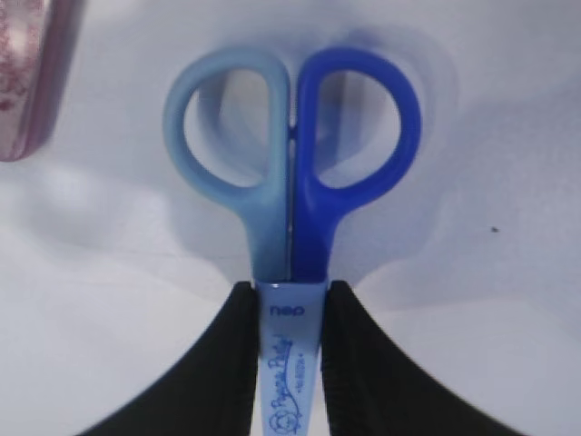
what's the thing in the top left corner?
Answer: part of a pinkish-red object with a pale edge
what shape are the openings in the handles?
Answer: Each handle opening is a rounded D shape.
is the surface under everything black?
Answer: no, it's a pale whitish grey
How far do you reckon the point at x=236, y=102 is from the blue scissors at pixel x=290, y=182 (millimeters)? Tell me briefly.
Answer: Around 21 millimeters.
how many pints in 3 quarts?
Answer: 6 pints
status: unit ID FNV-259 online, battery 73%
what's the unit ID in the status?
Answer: The unit ID is FNV-259.
